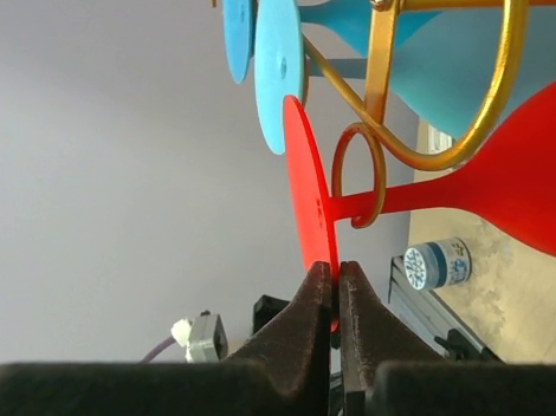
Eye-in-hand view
(1) Quick check: the blue-lidded tin near [438, 260] wider than 0.03 meters? Format: JSON
Solution: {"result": true}
(2) If you measured the blue-lidded tin near [438, 260] with a tape, what would you get along its longest side? In meters, please. Format: JSON
Solution: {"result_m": 0.088}
